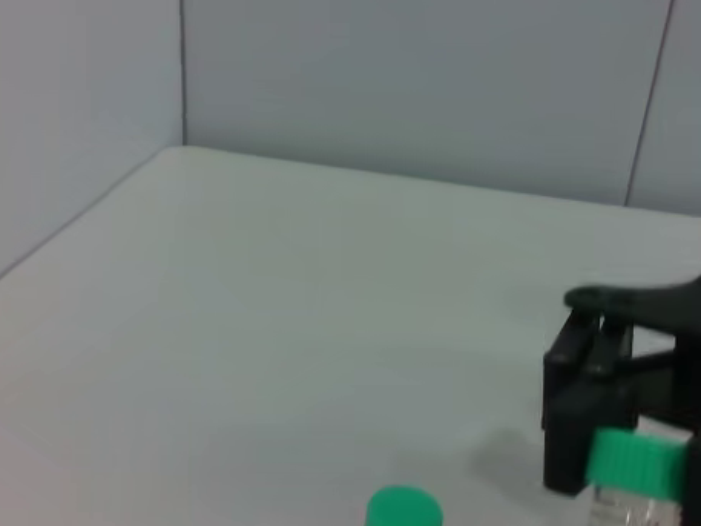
Check if the spot at <19, 434> is closer to camera than the spot at <98, 101>.
1) Yes
2) No
Answer: 1
Check if the spot at <370, 37> is closer to camera than the spot at <353, 427>.
1) No
2) Yes
Answer: 1
Check if the spot at <622, 74> is closer to camera than the spot at <169, 456>.
1) No
2) Yes
Answer: 1
what is distance of the spot at <628, 233> to the camera
1) 1899 mm
2) 439 mm
3) 716 mm
4) 1166 mm
Answer: 3
Distance of the spot at <98, 101> relative to the spot at <370, 37>?
1) 121 mm
2) 222 mm
Answer: 2
